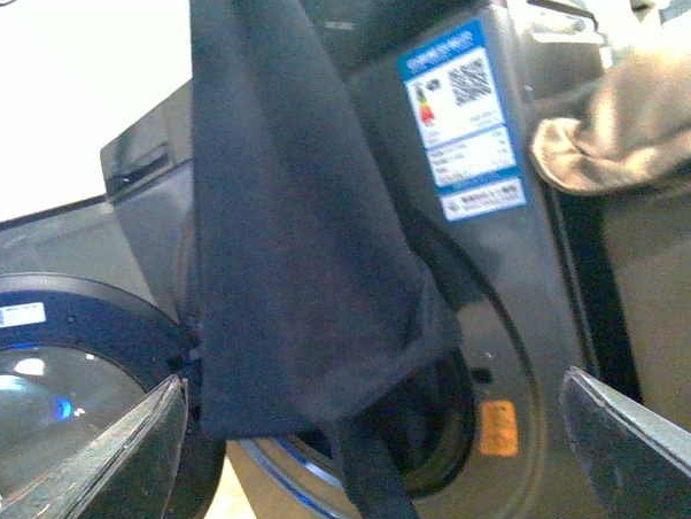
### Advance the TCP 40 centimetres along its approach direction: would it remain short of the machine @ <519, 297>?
no

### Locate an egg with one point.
egg not visible

